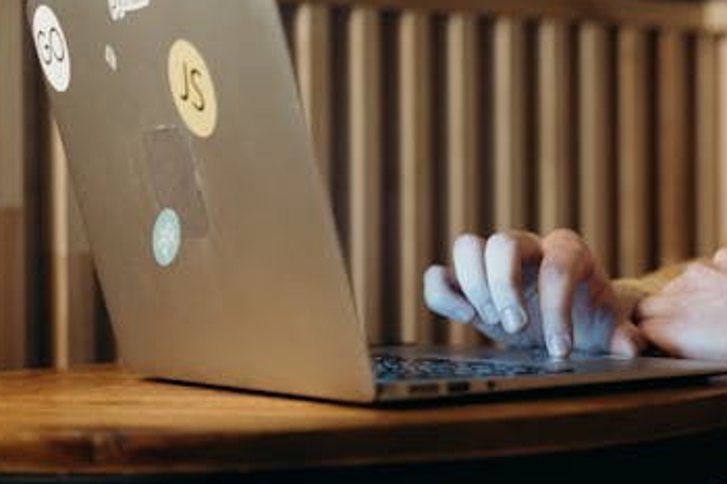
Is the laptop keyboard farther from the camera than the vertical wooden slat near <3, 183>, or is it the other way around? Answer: vertical wooden slat
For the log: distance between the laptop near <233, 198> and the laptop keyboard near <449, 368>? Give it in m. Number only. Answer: 0.18
